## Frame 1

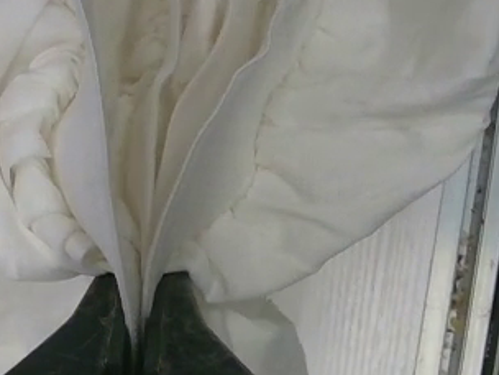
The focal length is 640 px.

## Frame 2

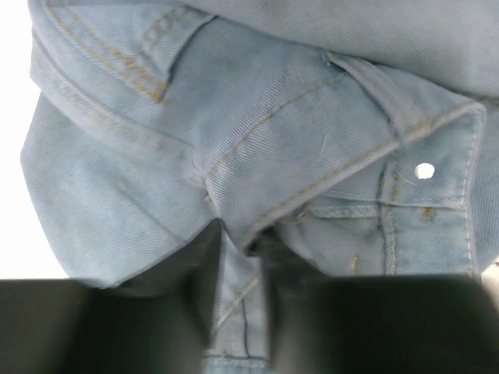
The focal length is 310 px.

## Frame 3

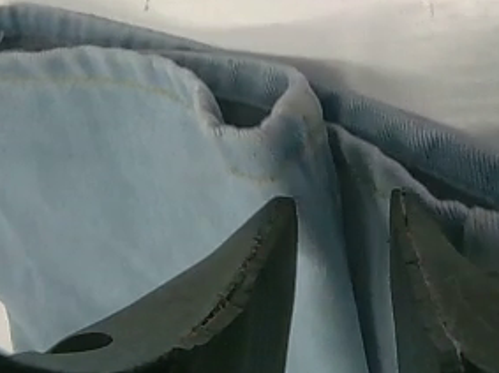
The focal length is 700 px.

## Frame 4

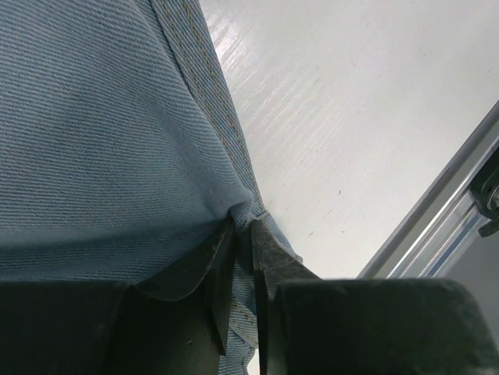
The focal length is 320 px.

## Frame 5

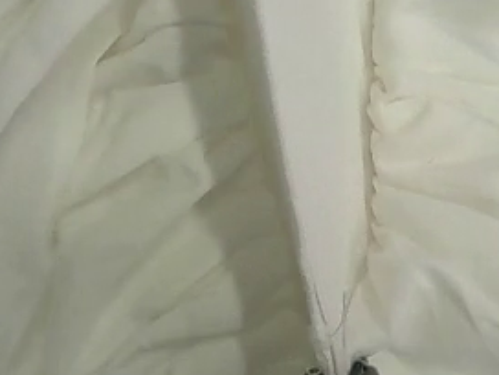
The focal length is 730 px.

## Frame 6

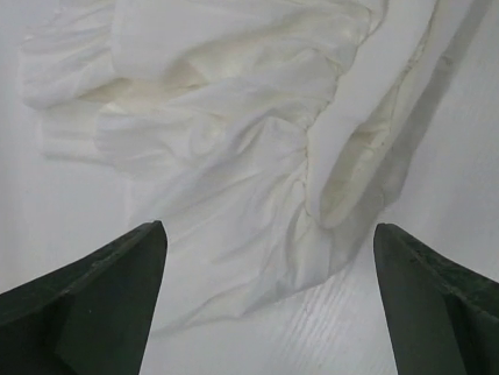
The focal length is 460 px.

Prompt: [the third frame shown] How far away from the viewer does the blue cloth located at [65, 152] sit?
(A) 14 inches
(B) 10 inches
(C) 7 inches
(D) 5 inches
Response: (B)

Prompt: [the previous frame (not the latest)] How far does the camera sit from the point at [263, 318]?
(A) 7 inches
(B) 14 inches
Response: (A)

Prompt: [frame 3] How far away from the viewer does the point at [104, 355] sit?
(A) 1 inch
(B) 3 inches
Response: (B)

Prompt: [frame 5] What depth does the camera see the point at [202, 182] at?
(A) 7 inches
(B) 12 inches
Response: (A)

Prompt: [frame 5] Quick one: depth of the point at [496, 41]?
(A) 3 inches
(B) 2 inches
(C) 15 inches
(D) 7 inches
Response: (D)

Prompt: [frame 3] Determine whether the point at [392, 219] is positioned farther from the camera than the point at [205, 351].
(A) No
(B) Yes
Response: (B)

